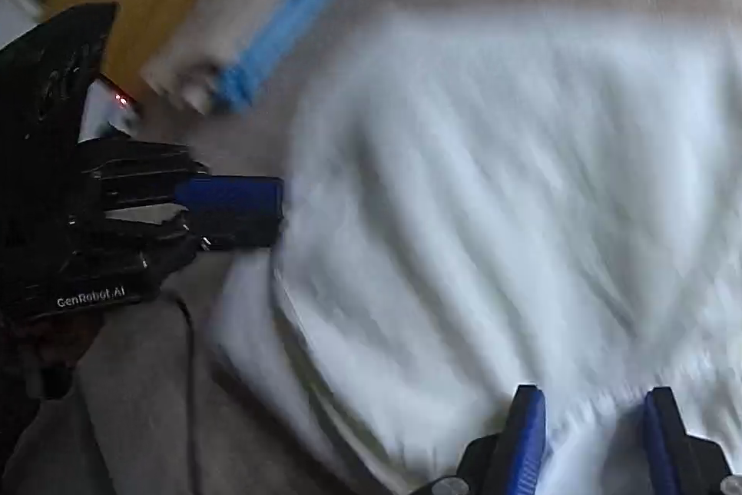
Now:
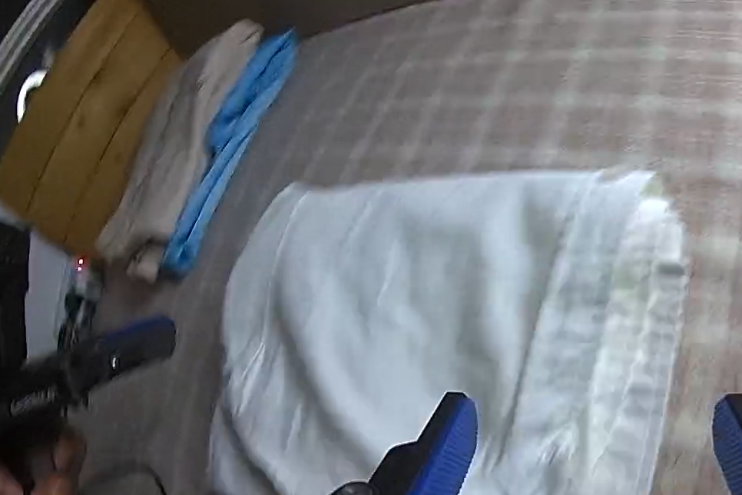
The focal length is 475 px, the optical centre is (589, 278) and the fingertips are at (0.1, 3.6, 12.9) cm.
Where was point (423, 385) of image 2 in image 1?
[561, 251]
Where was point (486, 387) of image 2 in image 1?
[652, 266]
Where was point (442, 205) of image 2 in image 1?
[621, 48]
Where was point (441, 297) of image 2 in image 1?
[603, 153]
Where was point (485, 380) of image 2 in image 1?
[652, 259]
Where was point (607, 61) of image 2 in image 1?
out of view
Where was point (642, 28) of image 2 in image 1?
out of view
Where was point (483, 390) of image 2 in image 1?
[647, 269]
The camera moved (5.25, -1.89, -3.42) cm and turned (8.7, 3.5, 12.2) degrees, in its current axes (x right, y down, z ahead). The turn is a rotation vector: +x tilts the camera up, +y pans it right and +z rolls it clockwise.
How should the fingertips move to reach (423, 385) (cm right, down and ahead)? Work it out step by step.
Match in image 1: (561, 251)
Lens distortion: too large to triangulate
Depth ≈ 18.7 cm
Right of the camera ≈ -7.0 cm
Down from the camera ≈ 4.5 cm
Offset = (right, down, depth) - fingertips = (-7.0, 4.5, 18.7) - (0.1, 3.6, 12.9) = (-7.1, 0.9, 5.8) cm
Would closing now pinch that exact spot? no
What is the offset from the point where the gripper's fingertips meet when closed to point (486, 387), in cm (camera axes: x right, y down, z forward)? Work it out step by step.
Match in image 1: (652, 266)
Lens distortion: small
Corrected for the turn = (652, 266) rotated by (-8.7, -3.5, -12.2) degrees = (627, 328)
Parallax in x = 627 - 486 = 141 px
Pixels from centre = 627 - 589 = 38 px
Depth = (focal length × move right - pixels from centre × move ahead) / parallax = (475 × 5.25 - 38 × (-3.42)) / 141 = (2493.75 - (-129.96)) / 141 = 2623.71 / 141 = 18.6 cm
Right of the camera ≈ -4.2 cm
Down from the camera ≈ 4.4 cm
Offset = (right, down, depth) - fingertips = (-4.2, 4.4, 18.6) - (0.1, 3.6, 12.9) = (-4.3, 0.8, 5.7) cm
Would closing now pinch that exact spot? no
